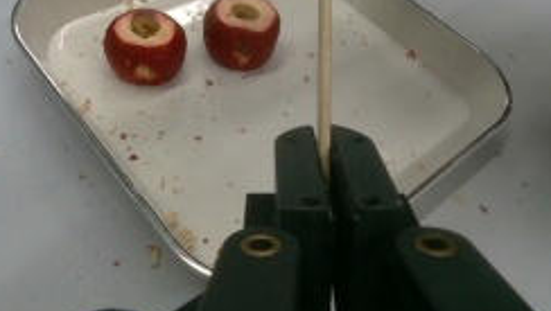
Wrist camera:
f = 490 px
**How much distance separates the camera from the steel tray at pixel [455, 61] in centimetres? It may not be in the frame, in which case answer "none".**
20.8 cm

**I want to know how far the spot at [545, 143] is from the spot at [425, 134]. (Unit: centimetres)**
5.5 cm

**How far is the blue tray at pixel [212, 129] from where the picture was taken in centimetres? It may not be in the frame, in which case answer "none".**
none

